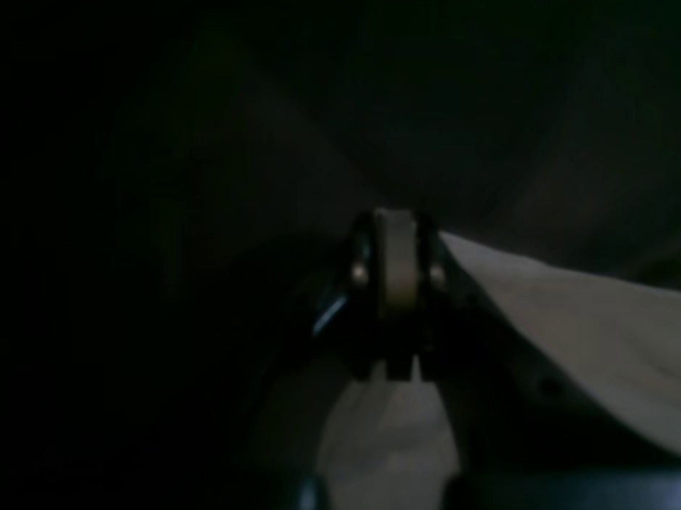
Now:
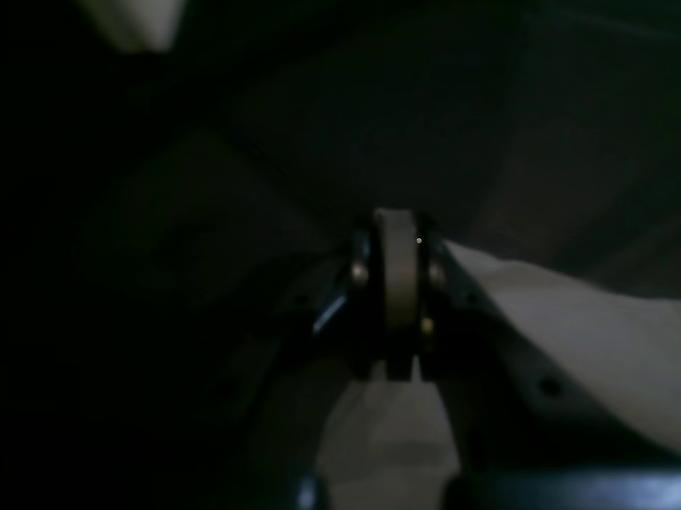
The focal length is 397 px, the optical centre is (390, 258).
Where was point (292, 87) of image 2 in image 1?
[343, 11]
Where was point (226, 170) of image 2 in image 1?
[260, 99]
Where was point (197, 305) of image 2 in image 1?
[216, 250]
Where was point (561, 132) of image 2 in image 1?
[632, 98]
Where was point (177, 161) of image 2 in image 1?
[204, 82]
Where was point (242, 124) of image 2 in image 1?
[283, 47]
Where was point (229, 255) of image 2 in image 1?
[257, 197]
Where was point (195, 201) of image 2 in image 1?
[222, 131]
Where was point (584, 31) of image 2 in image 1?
out of view
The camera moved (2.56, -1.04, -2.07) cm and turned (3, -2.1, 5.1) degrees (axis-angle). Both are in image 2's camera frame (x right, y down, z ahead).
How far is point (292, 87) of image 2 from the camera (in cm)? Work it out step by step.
In image 1: (343, 11)
Lens distortion: small
Without the rotation = (343, 11) rotated by (-3, 2.1, -5.1) degrees = (339, 44)
Disparity in x = 339 - 292 = 47 px
Pixels from centre = 339 - 390 = -51 px
Depth = (focal length * move right - pixels from centre * move ahead) / disparity = (397 * 2.56 - (-51) * (-2.07)) / 47 = (1016.32 - 105.57) / 47 = 910.75 / 47 = 19.4 cm
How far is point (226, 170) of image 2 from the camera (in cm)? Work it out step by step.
In image 1: (260, 99)
Lens distortion: small
Without the rotation = (260, 99) rotated by (-3, 2.1, -5.1) degrees = (266, 135)
Disparity in x = 266 - 226 = 40 px
Pixels from centre = 266 - 390 = -124 px
Depth = (focal length * move right - pixels from centre * move ahead) / disparity = (397 * 2.56 - (-124) * (-2.07)) / 40 = (1016.32 - 256.68) / 40 = 759.64 / 40 = 19.0 cm
